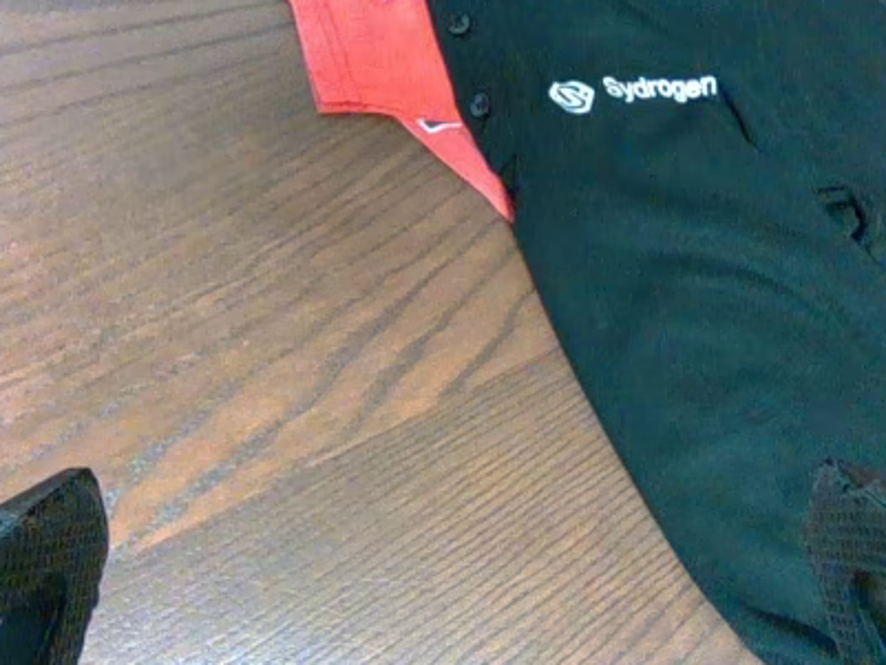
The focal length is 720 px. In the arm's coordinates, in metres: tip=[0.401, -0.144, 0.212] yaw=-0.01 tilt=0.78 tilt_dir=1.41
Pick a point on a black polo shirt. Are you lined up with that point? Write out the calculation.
Black polo shirt: pixel (732, 131)
Going straight down, the gripper lands at: (374, 522)
Gap right in the picture ~ 0.168 m
Gap up in the picture ~ 0.184 m
Picture right, in the arm's axes = (cos(yaw), sin(yaw)) = (cos(-0.01), sin(-0.01)) = (1.000, -0.010)
Picture up, in the arm's axes = (-sin(yaw), cos(yaw)) = (0.010, 1.000)
Move = gap right * picture right + gap up * picture up = 0.168 * (1.000, -0.010) + 0.184 * (0.010, 1.000) = (0.170, 0.182) m
New position = tip + move = (0.401, -0.144) + (0.170, 0.182) = (0.571, 0.038) m
Distance to move = sqrt(0.170**2 + 0.182**2) = 0.249 m
Lined up (within 0.02 m)? 0.249 >= 0.02, so no
